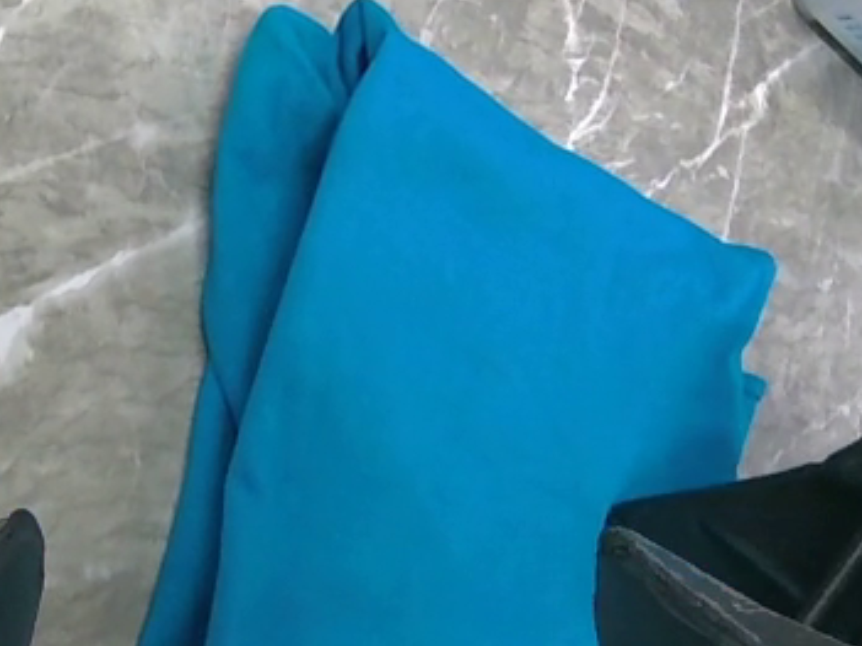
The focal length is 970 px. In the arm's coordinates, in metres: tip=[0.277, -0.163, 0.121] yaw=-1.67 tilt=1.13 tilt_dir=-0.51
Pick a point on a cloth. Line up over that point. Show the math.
Cloth: pixel (467, 340)
Where the gripper would land: (38, 535)
Offset right in the picture ≈ 0.120 m
Offset up in the picture ≈ 0.060 m
Picture right, in the arm's axes = (cos(yaw), sin(yaw)) = (cos(-1.67), sin(-1.67)) = (-0.099, -0.995)
Picture up, in the arm's axes = (-sin(yaw), cos(yaw)) = (0.995, -0.099)
Move = offset right * picture right + offset up * picture up = 0.120 * (-0.099, -0.995) + 0.060 * (0.995, -0.099) = (0.048, -0.125) m
Target = tip + move = (0.277, -0.163) + (0.048, -0.125) = (0.325, -0.288) m
Length of the move = sqrt(0.048^2 + (-0.125)^2) = 0.134 m
Lined up already (within 0.02 m)? 0.134 >= 0.02, so no
